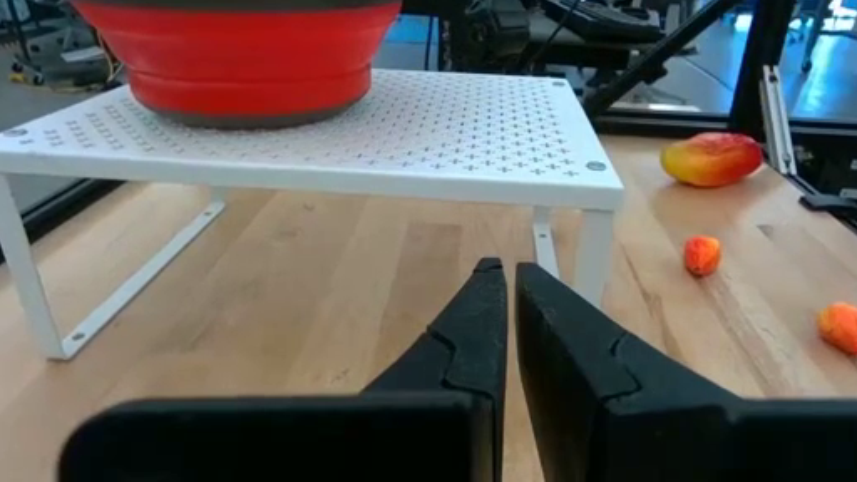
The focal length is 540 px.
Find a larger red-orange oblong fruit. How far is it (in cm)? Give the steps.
Pixel: (710, 161)
Edges: (661, 159), (762, 159)
Size in pixels = 762 - 661 = 101 px
True size: about 11.2 cm
Distance = focal length * true size / size in pixels = 540 * 11.2 / 101 = 59.9 cm
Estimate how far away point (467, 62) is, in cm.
71.9
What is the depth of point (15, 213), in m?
0.275
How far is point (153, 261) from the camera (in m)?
0.410
